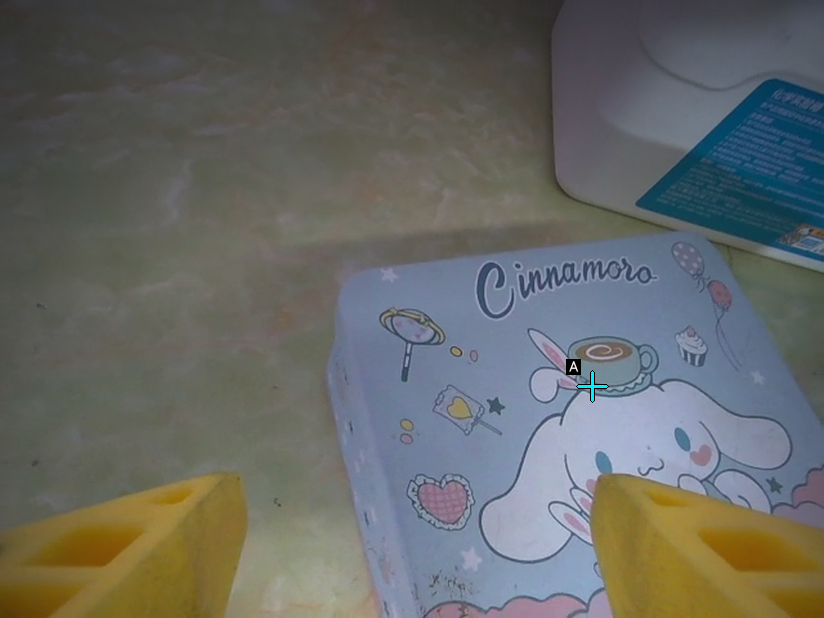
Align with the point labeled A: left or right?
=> right
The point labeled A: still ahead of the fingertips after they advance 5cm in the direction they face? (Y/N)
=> Y
